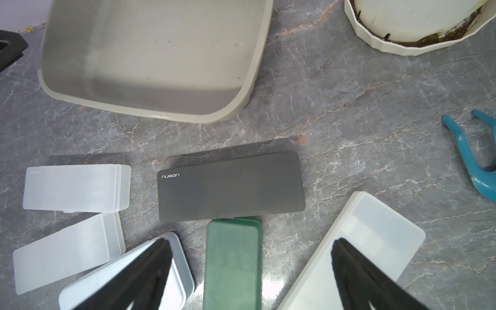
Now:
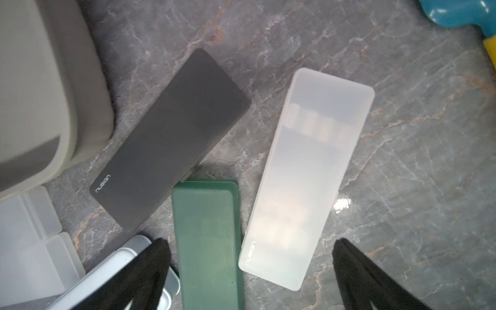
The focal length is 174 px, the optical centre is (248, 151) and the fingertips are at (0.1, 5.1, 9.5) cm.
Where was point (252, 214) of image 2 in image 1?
[293, 295]
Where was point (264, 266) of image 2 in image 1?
out of view
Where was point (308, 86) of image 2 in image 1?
[369, 210]
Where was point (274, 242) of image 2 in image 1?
out of view
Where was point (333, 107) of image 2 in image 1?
[387, 232]
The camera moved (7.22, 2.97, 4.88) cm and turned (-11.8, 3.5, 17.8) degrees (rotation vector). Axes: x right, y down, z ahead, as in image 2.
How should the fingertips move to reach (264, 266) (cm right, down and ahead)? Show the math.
Match in image 1: out of view, so can't triangulate
Depth ≈ 18.4 cm
Right of the camera ≈ 1.7 cm
Down from the camera ≈ 11.4 cm
From the fingertips = (right, down, depth) − fingertips = (1.7, 11.4, 18.4) − (0.1, 5.1, 9.5) = (1.6, 6.3, 8.9) cm
Between the fingers? no
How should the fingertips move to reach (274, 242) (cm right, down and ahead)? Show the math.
Match in image 1: out of view, so can't triangulate
Depth ≈ 18.1 cm
Right of the camera ≈ 2.6 cm
Down from the camera ≈ 8.9 cm
From the fingertips = (right, down, depth) − fingertips = (2.6, 8.9, 18.1) − (0.1, 5.1, 9.5) = (2.5, 3.8, 8.6) cm
Between the fingers? no
